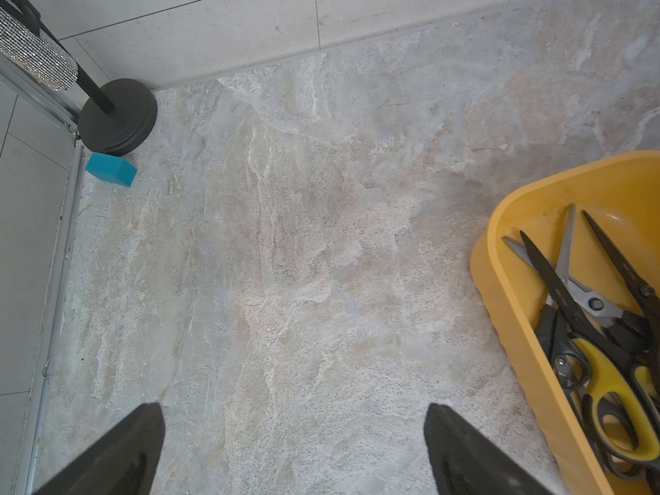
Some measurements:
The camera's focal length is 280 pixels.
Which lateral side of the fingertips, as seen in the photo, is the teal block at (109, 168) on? Left
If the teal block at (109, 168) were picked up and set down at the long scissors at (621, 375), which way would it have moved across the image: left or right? Right
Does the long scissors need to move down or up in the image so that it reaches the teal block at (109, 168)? Up
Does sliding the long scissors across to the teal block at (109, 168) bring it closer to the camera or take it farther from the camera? Farther
